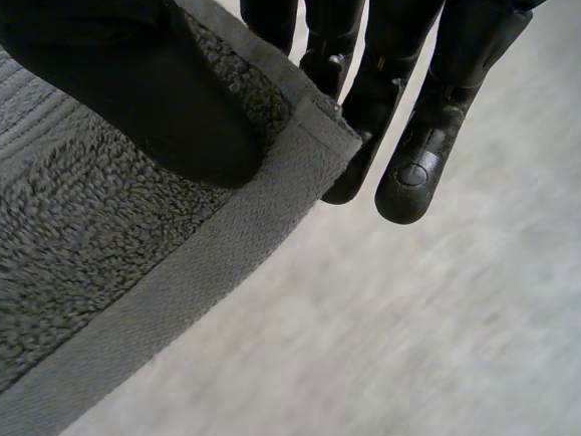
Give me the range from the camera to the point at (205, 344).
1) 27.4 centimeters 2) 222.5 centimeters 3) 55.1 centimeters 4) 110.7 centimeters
3)
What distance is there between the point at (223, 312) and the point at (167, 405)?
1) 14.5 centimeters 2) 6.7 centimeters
1)
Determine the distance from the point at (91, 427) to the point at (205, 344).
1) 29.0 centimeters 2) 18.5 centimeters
2)
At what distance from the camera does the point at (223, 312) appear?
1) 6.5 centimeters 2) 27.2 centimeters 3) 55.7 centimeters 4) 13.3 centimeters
3)
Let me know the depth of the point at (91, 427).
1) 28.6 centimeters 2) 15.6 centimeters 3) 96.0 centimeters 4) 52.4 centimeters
4)
